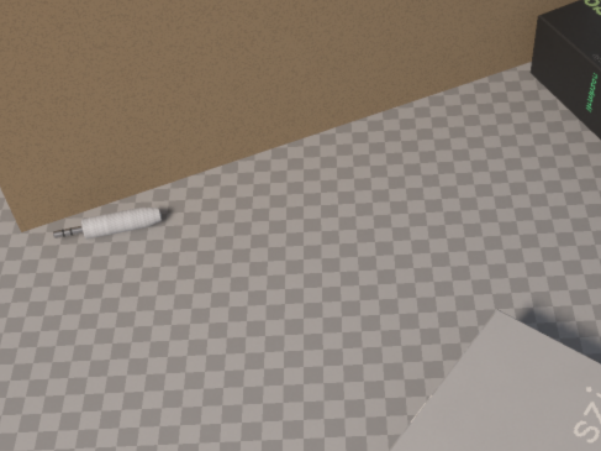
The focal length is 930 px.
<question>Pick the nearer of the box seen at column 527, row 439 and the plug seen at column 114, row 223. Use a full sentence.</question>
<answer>When the box seen at column 527, row 439 and the plug seen at column 114, row 223 are compared by distance to the camera, the closer is the box.</answer>
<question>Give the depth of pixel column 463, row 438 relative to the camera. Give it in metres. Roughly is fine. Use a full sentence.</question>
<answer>Pixel column 463, row 438 lies at roughly 0.32 m from the camera.</answer>
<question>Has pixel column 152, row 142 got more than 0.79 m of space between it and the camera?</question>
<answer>No</answer>
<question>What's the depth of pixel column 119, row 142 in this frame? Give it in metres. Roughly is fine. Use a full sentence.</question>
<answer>Pixel column 119, row 142 has a depth from the camera of 0.42 m.</answer>
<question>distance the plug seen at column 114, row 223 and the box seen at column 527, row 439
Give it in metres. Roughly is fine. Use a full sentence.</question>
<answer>A string stretched from the plug seen at column 114, row 223 to the box seen at column 527, row 439 would measure 0.21 m.</answer>
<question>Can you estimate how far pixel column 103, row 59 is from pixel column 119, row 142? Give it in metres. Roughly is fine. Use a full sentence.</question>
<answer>A string stretched from pixel column 119, row 142 to pixel column 103, row 59 would measure 0.05 m.</answer>
